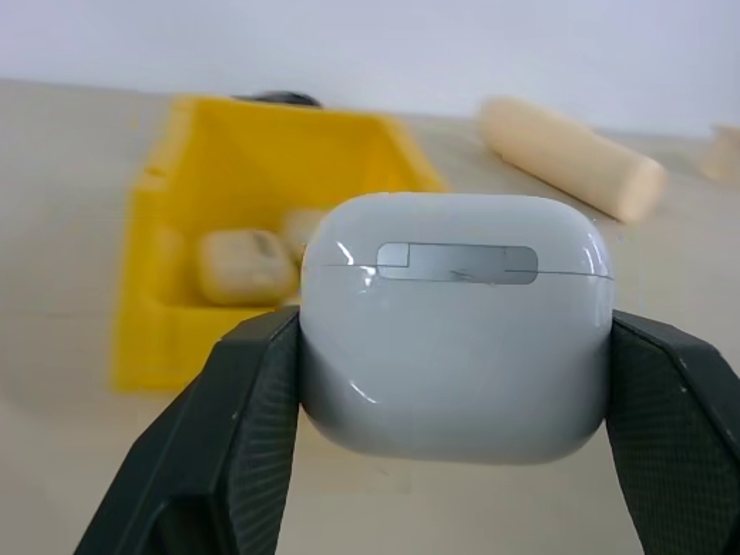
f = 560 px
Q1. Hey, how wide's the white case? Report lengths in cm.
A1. Close to 4.9 cm.

